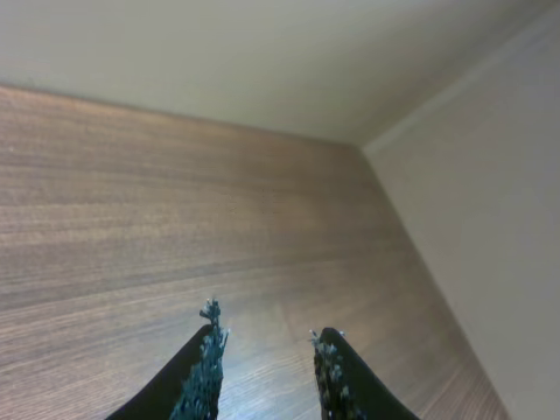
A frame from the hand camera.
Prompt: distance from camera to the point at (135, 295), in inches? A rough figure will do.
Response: It's about 14 in away.

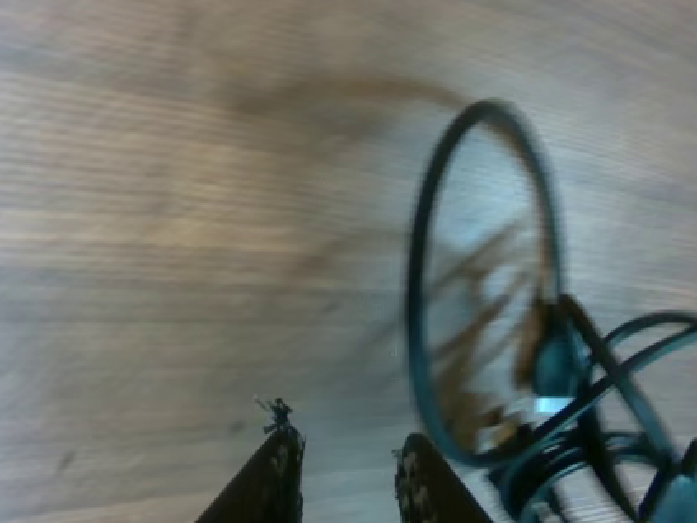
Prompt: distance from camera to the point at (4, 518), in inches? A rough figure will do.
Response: It's about 6 in away.

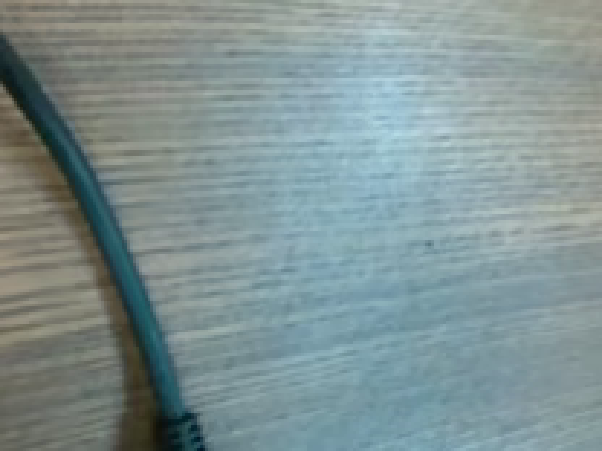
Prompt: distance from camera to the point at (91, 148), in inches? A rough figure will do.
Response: It's about 8 in away.

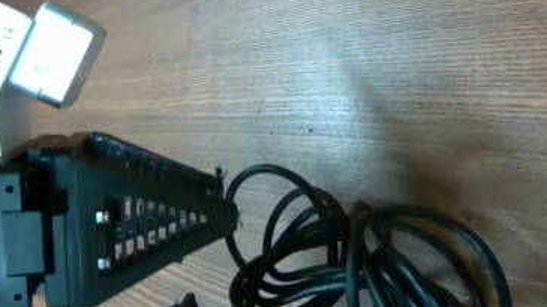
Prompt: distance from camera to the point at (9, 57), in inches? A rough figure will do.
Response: It's about 8 in away.

